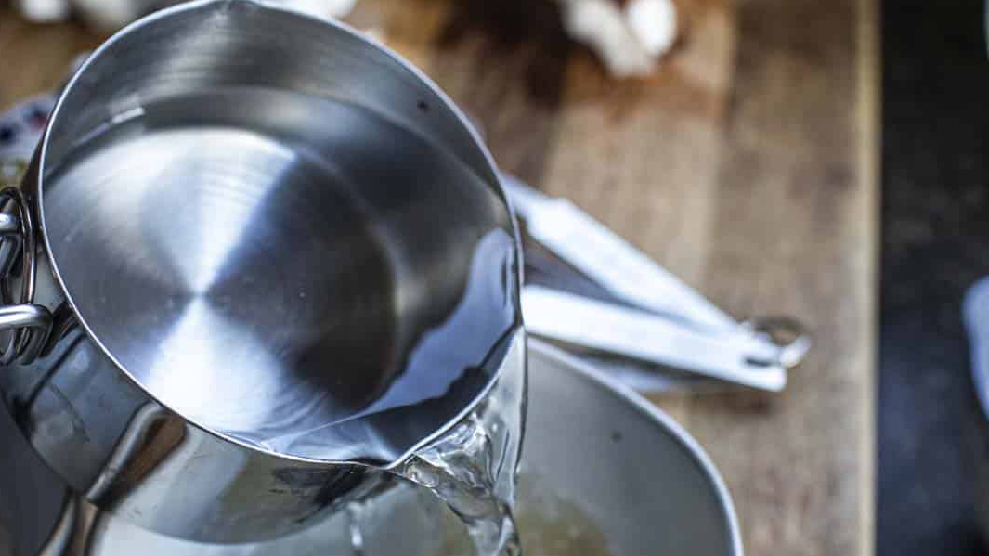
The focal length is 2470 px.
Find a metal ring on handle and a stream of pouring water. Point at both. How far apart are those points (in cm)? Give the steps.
Metal ring on handle: at (0, 272), depth: about 50.4 cm
Stream of pouring water: at (480, 506), depth: about 53.0 cm
Difference in the image plane: about 11.1 cm
Depth difference = 53.0 - 50.4 = 2.6 cm
Straight-line distance = sqrt(difference in the image plane^2 + depth difference^2) = sqrt(11.1^2 + 2.6^2) = 11.4 cm
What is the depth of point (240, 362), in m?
0.552
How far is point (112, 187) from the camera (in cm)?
55.8
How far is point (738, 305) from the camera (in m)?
0.664
